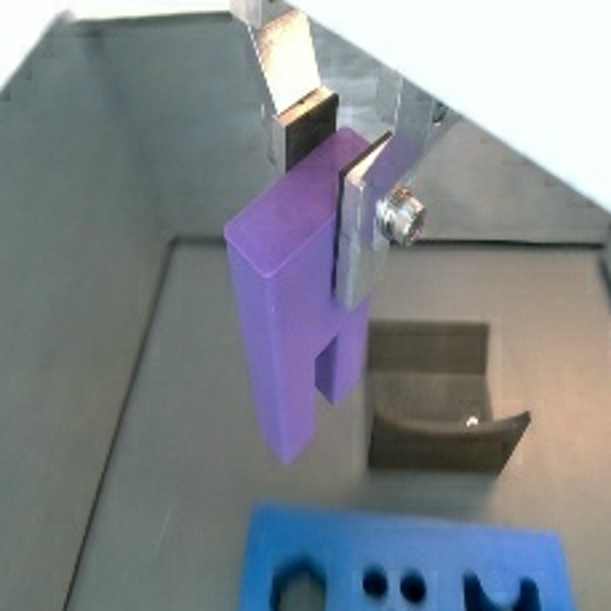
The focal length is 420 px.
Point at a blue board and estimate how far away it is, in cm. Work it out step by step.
Pixel: (382, 596)
Opposite edges: (241, 592), (569, 592)
Span in pixels = 569 - 241 = 328 px
Actual span ~ 22.7 cm
Depth = focal length * actual span / span in pixels = 420 * 22.7 / 328 = 29.1 cm
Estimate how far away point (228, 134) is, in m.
0.514
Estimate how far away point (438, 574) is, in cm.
29.4
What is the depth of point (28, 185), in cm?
40.7
